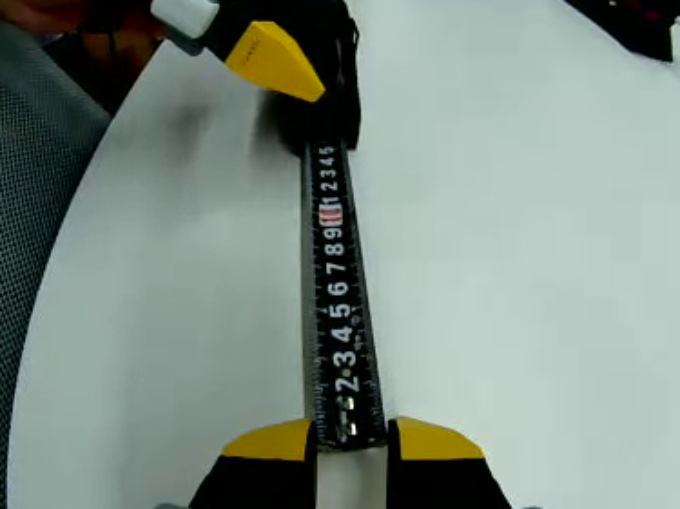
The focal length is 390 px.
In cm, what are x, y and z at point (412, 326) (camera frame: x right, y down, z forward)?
(3.0, 3.1, 15.8)

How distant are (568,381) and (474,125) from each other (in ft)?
0.539

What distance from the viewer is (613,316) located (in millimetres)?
147

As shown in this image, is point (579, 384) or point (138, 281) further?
point (138, 281)

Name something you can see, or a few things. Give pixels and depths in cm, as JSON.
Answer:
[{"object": "blade", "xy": [340, 314], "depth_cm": 14.2}, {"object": "case", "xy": [321, 60], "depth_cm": 18.2}]

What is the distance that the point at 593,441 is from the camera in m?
0.119

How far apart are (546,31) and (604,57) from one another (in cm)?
6.8

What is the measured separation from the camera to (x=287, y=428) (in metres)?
0.096

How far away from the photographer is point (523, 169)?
0.201 metres

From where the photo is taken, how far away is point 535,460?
12.0cm

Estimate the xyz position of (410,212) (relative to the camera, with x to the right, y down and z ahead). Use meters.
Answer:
(0.036, -0.021, 0.191)

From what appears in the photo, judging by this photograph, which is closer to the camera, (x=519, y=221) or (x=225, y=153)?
(x=519, y=221)

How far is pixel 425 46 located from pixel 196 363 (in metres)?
0.298

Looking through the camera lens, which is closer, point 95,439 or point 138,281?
point 95,439

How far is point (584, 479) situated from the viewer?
0.111 metres

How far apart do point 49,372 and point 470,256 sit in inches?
8.86

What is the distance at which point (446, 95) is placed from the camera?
246mm

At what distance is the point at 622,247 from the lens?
0.166 meters
